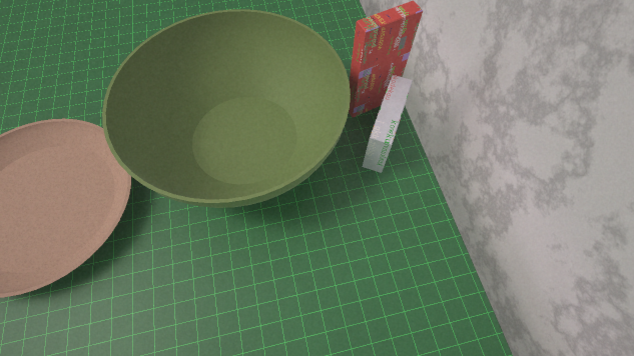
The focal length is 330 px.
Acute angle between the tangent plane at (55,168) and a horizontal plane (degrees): 0
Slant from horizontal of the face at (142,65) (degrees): 74
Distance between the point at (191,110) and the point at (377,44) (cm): 22.7
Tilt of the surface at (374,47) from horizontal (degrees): 90
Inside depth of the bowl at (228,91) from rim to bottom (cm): 8.0
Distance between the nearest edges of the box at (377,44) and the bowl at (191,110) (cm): 1.2
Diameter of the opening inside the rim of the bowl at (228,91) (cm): 22.8
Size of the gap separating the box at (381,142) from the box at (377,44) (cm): 0.6
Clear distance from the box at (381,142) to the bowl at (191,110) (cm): 2.8
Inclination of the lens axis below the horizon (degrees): 63
